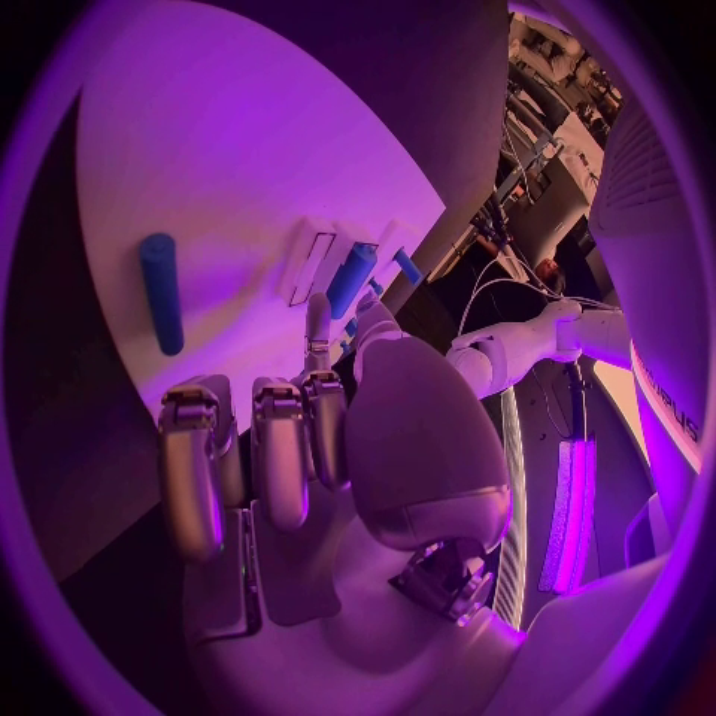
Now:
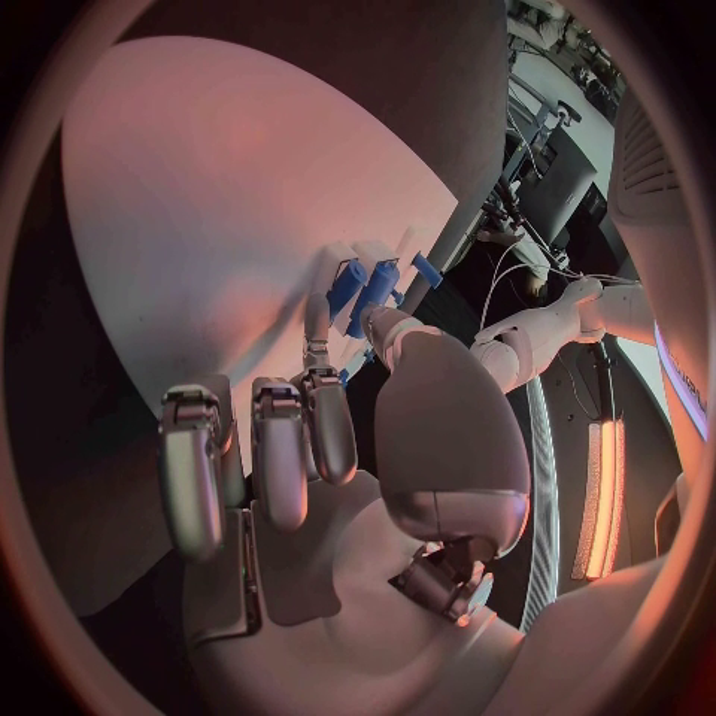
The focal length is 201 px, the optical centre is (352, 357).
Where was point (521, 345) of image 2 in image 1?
[496, 354]
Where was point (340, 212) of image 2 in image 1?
[324, 187]
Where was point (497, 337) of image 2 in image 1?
[473, 345]
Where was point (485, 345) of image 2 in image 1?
[461, 351]
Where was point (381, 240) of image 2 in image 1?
[363, 225]
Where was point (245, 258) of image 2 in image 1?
[227, 212]
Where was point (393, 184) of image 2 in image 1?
[378, 172]
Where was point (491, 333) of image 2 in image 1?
[467, 340]
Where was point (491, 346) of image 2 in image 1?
[466, 352]
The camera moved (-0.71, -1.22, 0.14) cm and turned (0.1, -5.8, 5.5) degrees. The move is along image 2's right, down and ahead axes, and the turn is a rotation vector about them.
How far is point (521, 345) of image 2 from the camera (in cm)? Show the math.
In image 1: (496, 354)
Lens distortion: too large to triangulate
Depth by eye ~ 28.7 cm
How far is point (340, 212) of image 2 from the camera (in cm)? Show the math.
In image 1: (324, 187)
Lens distortion: too large to triangulate
Depth by eye ~ 9.9 cm
